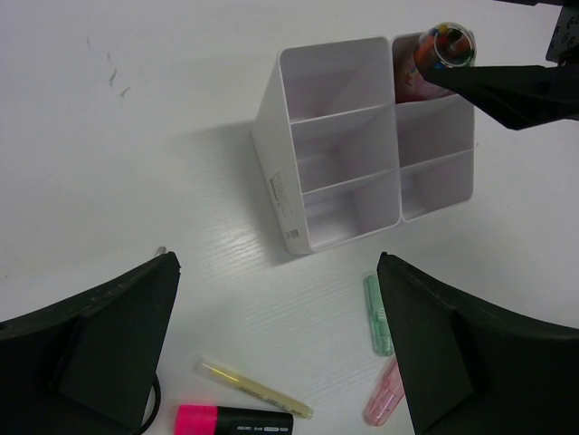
<question>Depth ordering question: the tub at pixel (x=442, y=51) in front of the organiser at pixel (x=280, y=196) relative to the camera? Yes or no?</question>
<answer>yes</answer>
<question>What is the depth value of the yellow stick at pixel (x=257, y=389)? I need it in m.</question>
<answer>roughly 0.325 m</answer>
<question>Along the viewing direction, how far away is the surface at (x=311, y=197)? I need it in m.</question>
<answer>roughly 0.309 m</answer>
